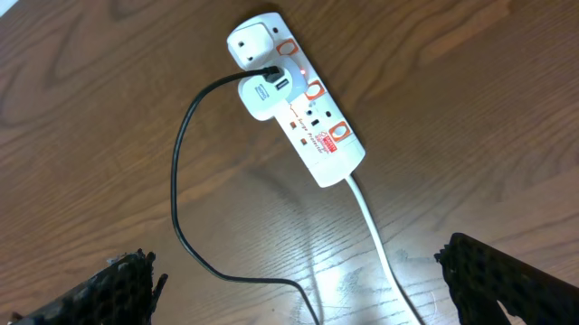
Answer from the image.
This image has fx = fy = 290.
Depth to the white adapter at (288, 97), please. I need it in centimetres. Close to 29.8 cm.
